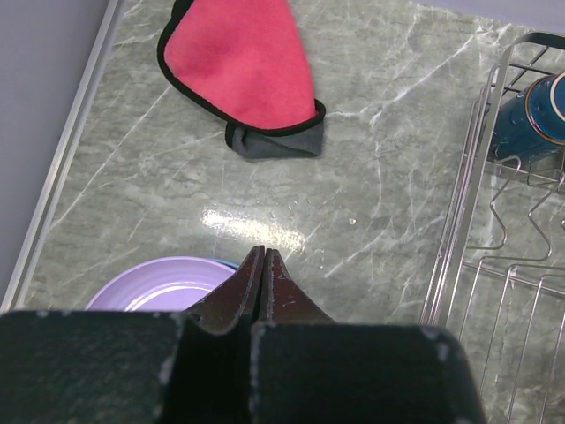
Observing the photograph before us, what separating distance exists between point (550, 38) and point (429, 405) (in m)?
0.358

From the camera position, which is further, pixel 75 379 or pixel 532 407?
pixel 532 407

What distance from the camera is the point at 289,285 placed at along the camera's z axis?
100mm

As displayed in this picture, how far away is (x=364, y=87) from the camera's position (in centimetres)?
39.4

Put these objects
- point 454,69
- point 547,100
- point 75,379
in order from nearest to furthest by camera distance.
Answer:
point 75,379
point 547,100
point 454,69

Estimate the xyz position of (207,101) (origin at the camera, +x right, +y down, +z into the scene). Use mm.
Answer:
(-77, -119, 364)

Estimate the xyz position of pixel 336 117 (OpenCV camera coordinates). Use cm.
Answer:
(6.3, -10.9, 39.0)

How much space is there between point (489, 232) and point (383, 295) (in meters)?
0.134

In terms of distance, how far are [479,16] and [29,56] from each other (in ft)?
1.670

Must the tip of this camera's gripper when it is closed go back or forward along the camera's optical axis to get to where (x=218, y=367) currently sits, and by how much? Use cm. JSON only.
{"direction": "back", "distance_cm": 9.9}

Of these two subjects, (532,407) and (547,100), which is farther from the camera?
(532,407)

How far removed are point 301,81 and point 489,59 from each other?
22.3 cm

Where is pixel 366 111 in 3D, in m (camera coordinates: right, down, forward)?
(0.097, -0.116, 0.390)

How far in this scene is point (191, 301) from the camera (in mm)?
324

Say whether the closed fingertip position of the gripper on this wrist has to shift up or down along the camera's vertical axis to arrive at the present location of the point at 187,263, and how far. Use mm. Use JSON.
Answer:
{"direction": "down", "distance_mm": 27}

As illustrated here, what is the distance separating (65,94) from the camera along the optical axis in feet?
1.408

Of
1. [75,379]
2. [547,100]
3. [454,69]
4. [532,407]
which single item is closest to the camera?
[75,379]

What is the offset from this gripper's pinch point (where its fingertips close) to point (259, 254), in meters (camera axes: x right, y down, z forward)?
(-0.002, -0.002, -0.016)

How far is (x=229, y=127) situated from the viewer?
36.4cm

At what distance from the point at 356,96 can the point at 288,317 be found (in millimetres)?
360

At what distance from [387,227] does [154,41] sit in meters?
0.348

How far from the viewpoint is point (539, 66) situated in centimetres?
39.1

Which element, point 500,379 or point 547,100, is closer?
point 547,100

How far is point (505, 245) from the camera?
1.204 feet

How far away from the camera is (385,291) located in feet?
1.195

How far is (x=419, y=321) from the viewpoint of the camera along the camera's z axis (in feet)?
1.179

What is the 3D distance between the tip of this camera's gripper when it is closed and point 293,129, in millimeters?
226
